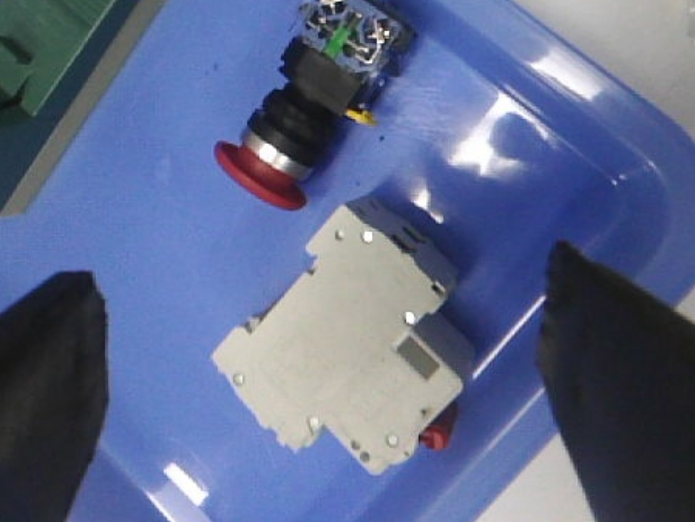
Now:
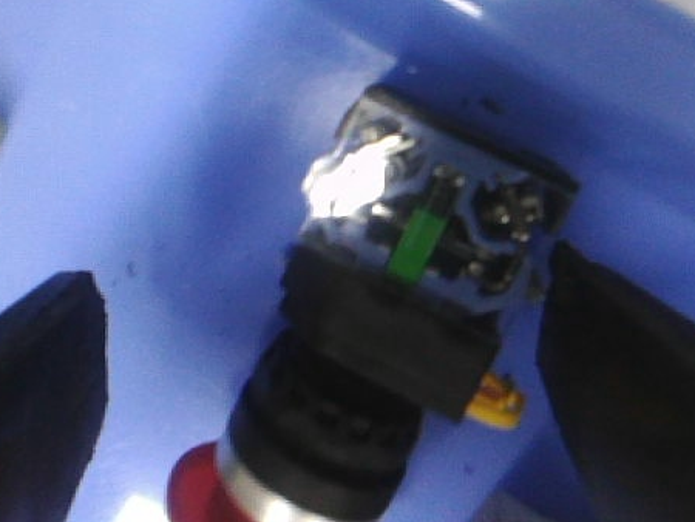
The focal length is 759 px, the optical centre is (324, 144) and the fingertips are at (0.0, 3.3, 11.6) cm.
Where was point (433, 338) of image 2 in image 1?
[337, 77]
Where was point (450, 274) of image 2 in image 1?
[349, 54]
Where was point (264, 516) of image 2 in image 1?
[260, 152]
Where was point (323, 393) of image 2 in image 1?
[290, 102]
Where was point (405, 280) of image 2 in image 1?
[330, 54]
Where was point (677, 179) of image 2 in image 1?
[458, 41]
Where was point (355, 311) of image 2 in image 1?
[308, 61]
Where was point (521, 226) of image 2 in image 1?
[381, 38]
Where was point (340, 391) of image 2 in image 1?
[298, 103]
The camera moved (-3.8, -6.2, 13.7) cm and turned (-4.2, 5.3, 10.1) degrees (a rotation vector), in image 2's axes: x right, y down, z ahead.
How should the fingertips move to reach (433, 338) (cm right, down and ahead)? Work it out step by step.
Match in image 1: (337, 77)
Lens distortion: small
Without the rotation = (337, 77) rotated by (4.2, -5.3, -10.1) degrees = (250, 25)
Parallax in y = 25 − 338 = -313 px
Pixels from centre = 25 − 144 = -119 px
Depth = (focal length × move down − pixels from centre × move ahead) ÷ parallax = (759 × (-6.2) − (-119) × 13.7) ÷ (-313) = (-4705.8 − (-1630.3)) ÷ (-313) = -3075.5 ÷ (-313) = 9.8 cm
Right of the camera = (x − centre x) × depth ÷ focal length = (433 − 324) × 9.8 ÷ 759 = 1.4 cm
Down from the camera = (y − centre y) × depth ÷ focal length = (338 − 144) × 9.8 ÷ 759 = 2.5 cm
From the fingertips = (right, down, depth) − fingertips = (1.4, 2.5, 9.8) − (0.0, 3.3, 11.6) = (1.4, -0.8, -1.8) cm
If I closed now, would that point be between the fingertips? maybe
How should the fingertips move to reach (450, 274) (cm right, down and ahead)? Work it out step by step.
Match in image 1: (349, 54)
Lens distortion: small
Without the rotation = (349, 54) rotated by (4.2, -5.3, -10.1) degrees = (258, 0)
Parallax in y = 0 − 274 = -274 px
Pixels from centre = 0 − 144 = -144 px
Depth = (focal length × move down − pixels from centre × move ahead) ÷ parallax = (759 × (-6.2) − (-144) × 13.7) ÷ (-274) = (-4705.8 − (-1972.8)) ÷ (-274) = -2733 ÷ (-274) = 10.0 cm
Right of the camera = (x − centre x) × depth ÷ focal length = (450 − 324) × 10.0 ÷ 759 = 1.7 cm
Down from the camera = (y − centre y) × depth ÷ focal length = (274 − 144) × 10.0 ÷ 759 = 1.7 cm
From the fingertips = (right, down, depth) − fingertips = (1.7, 1.7, 10.0) − (0.0, 3.3, 11.6) = (1.7, -1.6, -1.6) cm
If I closed now, would that point be between the fingertips? no
